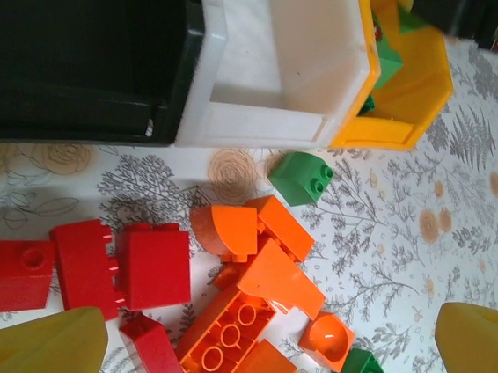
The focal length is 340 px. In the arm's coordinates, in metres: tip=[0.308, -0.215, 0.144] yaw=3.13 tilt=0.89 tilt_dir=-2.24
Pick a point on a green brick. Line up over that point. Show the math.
Green brick: at (301, 177)
Where the gripper would land: (152, 298)
Offset right in the picture ~ 0.106 m
Offset up in the picture ~ 0.079 m
Picture right, in the arm's axes = (cos(yaw), sin(yaw)) = (cos(3.13), sin(3.13)) = (-1.000, 0.012)
Picture up, in the arm's axes = (-sin(yaw), cos(yaw)) = (-0.012, -1.000)
Move = offset right * picture right + offset up * picture up = 0.106 * (-1.000, 0.012) + 0.079 * (-0.012, -1.000) = (-0.107, -0.078) m
Target = tip + move = (0.308, -0.215) + (-0.107, -0.078) = (0.201, -0.293) m
Distance to move = sqrt((-0.107)**2 + (-0.078)**2) = 0.132 m
Lined up to begin with (within 0.02 m)? 0.132 >= 0.02, so no
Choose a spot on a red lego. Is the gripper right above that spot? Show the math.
Red lego: at (16, 268)
Where the gripper would land: (152, 298)
Offset right in the picture ~ -0.058 m
Offset up in the picture ~ 0.015 m
Picture right, in the arm's axes = (cos(yaw), sin(yaw)) = (cos(3.13), sin(3.13)) = (-1.000, 0.012)
Picture up, in the arm's axes = (-sin(yaw), cos(yaw)) = (-0.012, -1.000)
Move = offset right * picture right + offset up * picture up = -0.058 * (-1.000, 0.012) + 0.015 * (-0.012, -1.000) = (0.058, -0.016) m
Target = tip + move = (0.308, -0.215) + (0.058, -0.016) = (0.366, -0.231) m
Distance to move = sqrt(0.058**2 + (-0.016)**2) = 0.060 m
Lined up (within 0.02 m)? 0.060 >= 0.02, so no
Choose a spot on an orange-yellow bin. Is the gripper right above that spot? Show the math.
Orange-yellow bin: at (408, 102)
Where the gripper would land: (152, 298)
Offset right in the picture ~ 0.228 m
Offset up in the picture ~ 0.167 m
Picture right, in the arm's axes = (cos(yaw), sin(yaw)) = (cos(3.13), sin(3.13)) = (-1.000, 0.012)
Picture up, in the arm's axes = (-sin(yaw), cos(yaw)) = (-0.012, -1.000)
Move = offset right * picture right + offset up * picture up = 0.228 * (-1.000, 0.012) + 0.167 * (-0.012, -1.000) = (-0.230, -0.164) m
Target = tip + move = (0.308, -0.215) + (-0.230, -0.164) = (0.078, -0.379) m
Distance to move = sqrt((-0.230)**2 + (-0.164)**2) = 0.282 m
Lined up (within 0.02 m)? 0.282 >= 0.02, so no
